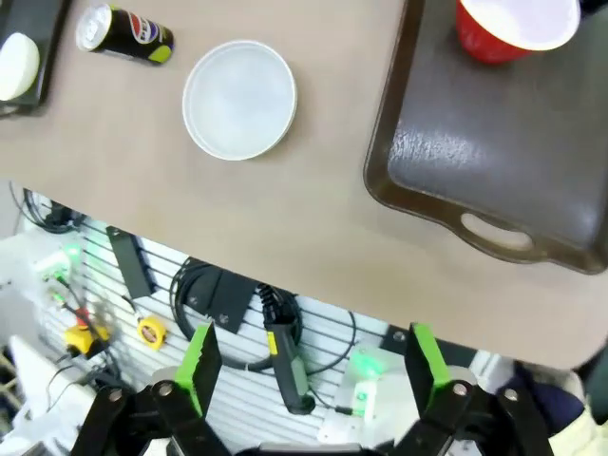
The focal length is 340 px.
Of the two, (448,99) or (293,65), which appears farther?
(293,65)

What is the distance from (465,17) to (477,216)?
18.4cm

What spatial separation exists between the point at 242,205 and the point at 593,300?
1.369 ft

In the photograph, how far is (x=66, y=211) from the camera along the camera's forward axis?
1.898 ft

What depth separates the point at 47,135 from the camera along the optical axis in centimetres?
41.3

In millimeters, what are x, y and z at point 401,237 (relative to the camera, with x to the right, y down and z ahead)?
(92, 1, 333)

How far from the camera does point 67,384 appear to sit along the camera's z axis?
26.63 inches

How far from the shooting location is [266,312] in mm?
508

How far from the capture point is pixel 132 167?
0.39m

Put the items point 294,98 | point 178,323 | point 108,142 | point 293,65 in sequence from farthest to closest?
point 178,323, point 108,142, point 293,65, point 294,98

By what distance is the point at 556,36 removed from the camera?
0.535 ft

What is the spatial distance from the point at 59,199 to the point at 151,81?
24.6 centimetres

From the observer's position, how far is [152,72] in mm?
351

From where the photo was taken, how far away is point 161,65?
347 mm

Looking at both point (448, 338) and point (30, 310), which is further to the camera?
point (30, 310)

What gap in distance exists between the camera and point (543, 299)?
12.23 inches

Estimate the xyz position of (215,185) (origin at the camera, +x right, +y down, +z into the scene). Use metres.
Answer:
(-0.102, -0.055, 0.365)

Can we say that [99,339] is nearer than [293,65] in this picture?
No

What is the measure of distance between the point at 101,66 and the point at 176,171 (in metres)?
0.20

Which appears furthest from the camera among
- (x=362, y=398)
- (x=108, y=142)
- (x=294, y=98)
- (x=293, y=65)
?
(x=362, y=398)

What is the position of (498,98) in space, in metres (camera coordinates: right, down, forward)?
(0.180, -0.131, 0.276)

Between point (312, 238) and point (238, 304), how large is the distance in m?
0.25

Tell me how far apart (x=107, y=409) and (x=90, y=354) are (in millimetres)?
694
